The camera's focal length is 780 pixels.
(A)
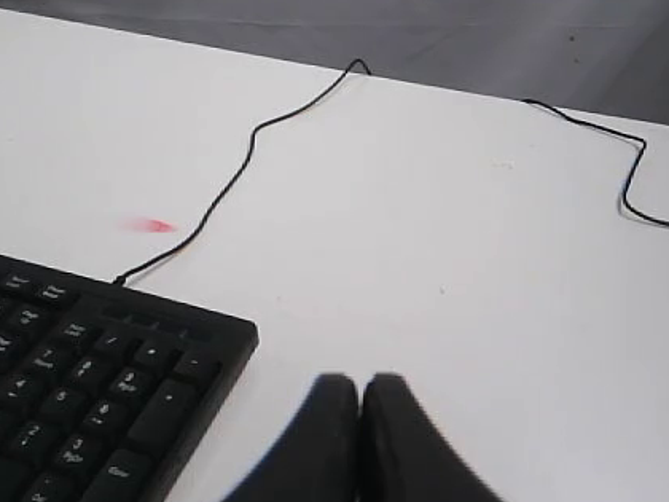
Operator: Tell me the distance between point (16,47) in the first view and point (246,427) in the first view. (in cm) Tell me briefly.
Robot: That's roughly 48.0 cm.
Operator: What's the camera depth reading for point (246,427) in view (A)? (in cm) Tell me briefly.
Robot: It's roughly 35.1 cm from the lens.
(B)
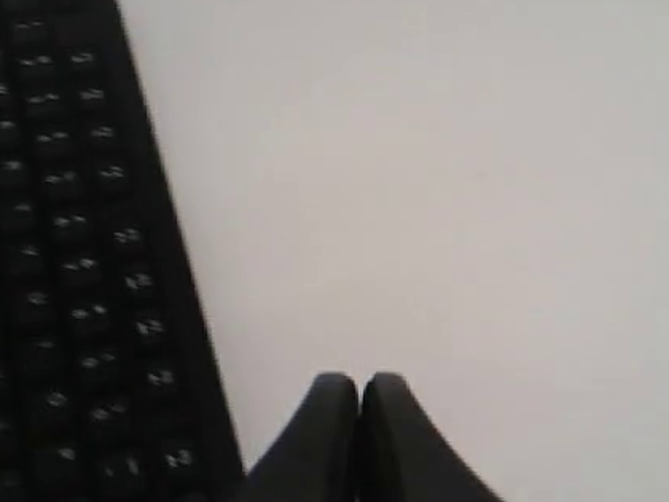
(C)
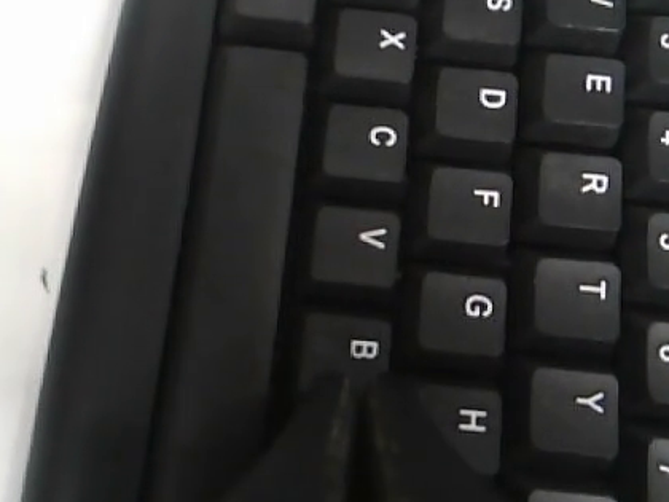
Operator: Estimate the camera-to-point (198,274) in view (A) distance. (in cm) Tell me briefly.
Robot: Depth: 44.0 cm.
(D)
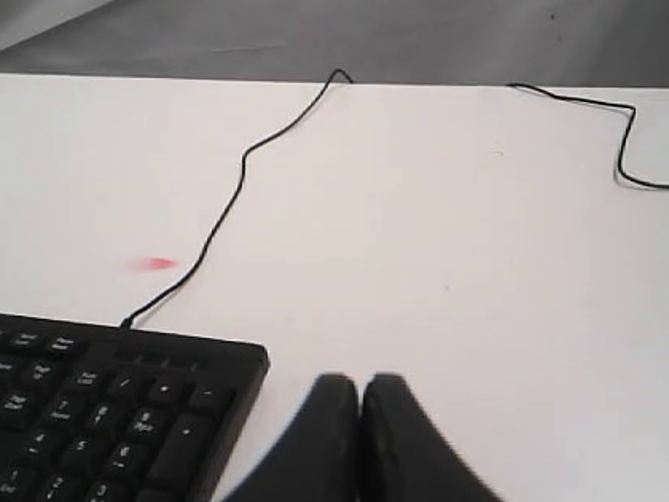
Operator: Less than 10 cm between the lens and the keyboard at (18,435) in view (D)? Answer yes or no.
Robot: no
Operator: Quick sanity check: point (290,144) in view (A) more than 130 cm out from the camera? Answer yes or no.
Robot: no
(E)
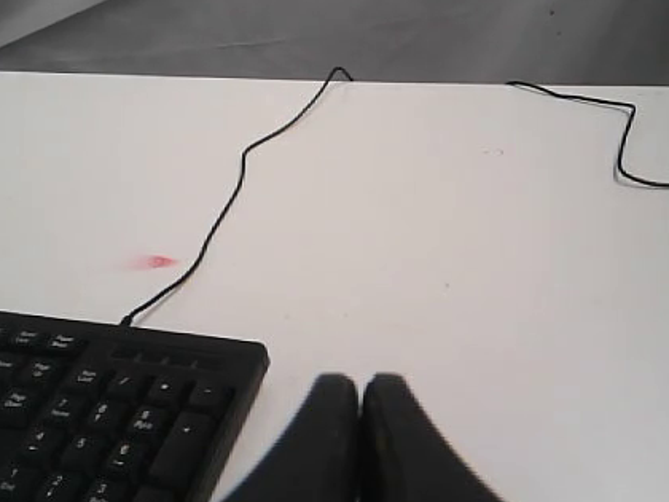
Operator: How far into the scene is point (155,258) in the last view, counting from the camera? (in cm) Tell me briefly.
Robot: Approximately 48.0 cm.
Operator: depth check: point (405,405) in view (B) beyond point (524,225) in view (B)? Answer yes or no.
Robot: no
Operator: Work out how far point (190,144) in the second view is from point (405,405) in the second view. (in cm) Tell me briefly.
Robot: The distance is about 26.8 cm.
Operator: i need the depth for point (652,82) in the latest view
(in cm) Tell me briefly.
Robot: 120.6 cm, roughly.
